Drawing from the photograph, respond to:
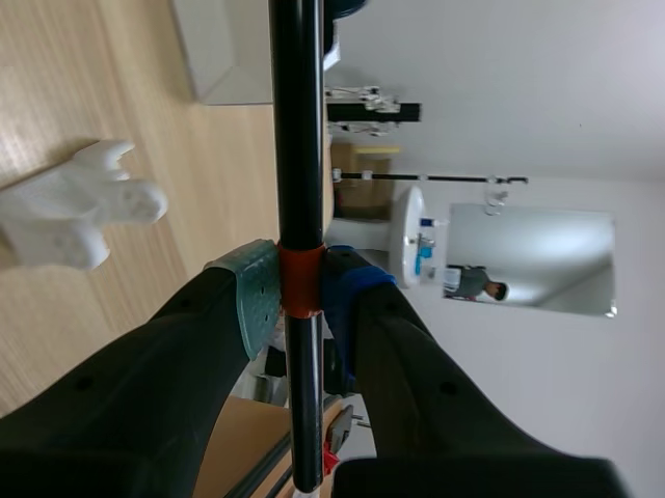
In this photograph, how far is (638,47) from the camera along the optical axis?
1.531 meters

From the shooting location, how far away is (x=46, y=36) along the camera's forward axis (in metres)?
0.212

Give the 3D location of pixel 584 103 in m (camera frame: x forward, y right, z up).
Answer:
(1.844, 1.126, 0.661)

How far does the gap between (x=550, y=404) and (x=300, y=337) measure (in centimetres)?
262.5

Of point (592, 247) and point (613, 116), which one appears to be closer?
point (613, 116)

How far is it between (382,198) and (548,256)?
1.050 m

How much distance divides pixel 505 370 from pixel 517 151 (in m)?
1.265

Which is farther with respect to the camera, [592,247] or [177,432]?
[592,247]

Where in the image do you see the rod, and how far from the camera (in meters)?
[296,134], 0.093 meters

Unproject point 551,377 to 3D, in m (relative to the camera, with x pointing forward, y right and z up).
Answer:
(2.298, 1.210, -0.745)

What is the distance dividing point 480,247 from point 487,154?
562 millimetres

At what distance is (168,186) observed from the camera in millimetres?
322

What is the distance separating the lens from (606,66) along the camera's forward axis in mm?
1637

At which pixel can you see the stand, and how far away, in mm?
[78, 208], 216 mm

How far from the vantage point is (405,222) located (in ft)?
7.813

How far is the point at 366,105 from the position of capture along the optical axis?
1.988 meters

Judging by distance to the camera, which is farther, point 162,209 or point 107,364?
point 162,209

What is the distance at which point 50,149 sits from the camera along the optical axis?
22.2 cm

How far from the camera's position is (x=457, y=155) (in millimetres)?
2395
